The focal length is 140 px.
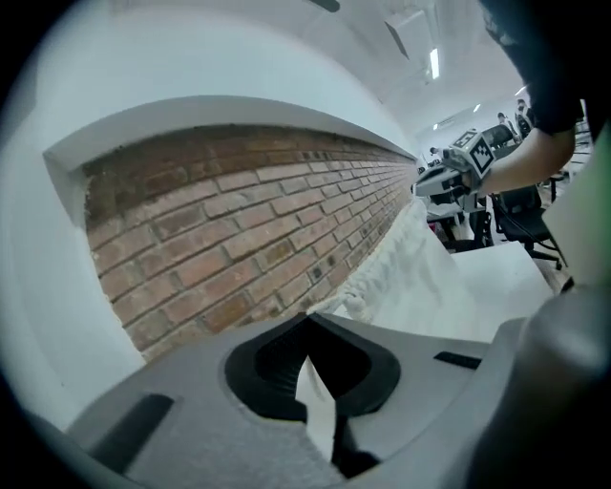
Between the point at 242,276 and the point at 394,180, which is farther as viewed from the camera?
the point at 394,180

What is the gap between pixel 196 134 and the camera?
30.3cm

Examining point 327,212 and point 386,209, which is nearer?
point 327,212

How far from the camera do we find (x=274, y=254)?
0.392 metres

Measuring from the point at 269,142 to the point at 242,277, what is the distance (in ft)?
1.522

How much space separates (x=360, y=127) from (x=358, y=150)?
22.8cm

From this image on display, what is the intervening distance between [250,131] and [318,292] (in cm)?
60.2

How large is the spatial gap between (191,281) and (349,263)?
0.531 meters

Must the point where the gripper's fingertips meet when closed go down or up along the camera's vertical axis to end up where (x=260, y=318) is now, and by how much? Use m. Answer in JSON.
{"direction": "down", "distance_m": 0.141}

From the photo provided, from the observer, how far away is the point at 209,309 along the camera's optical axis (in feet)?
0.883

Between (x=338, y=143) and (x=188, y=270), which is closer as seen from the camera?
(x=188, y=270)

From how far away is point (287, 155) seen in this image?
0.492 m

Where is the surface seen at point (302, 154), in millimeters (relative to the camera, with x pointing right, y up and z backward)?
(-12, 361, -537)

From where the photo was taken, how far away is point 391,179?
1213mm

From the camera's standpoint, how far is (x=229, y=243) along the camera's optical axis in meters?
0.328

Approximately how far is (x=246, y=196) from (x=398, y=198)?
136.3cm

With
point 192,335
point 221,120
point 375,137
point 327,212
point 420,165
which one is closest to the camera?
point 192,335

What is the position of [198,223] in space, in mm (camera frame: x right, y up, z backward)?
(-252, 44, -292)

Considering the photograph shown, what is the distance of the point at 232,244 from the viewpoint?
0.332m

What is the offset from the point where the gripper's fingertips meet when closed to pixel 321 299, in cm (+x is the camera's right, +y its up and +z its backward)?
(4.5, -13.6, -34.1)

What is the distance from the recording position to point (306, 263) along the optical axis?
44.8 centimetres

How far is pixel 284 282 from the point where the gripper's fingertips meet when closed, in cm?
29.4

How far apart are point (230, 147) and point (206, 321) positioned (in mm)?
479

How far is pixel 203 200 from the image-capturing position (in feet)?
1.011

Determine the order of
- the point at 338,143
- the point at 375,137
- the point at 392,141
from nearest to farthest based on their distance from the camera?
the point at 338,143
the point at 375,137
the point at 392,141

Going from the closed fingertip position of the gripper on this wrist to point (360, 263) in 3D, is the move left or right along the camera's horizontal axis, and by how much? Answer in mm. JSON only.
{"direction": "right", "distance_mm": 239}

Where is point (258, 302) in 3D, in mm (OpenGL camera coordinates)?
(-118, -153, -337)
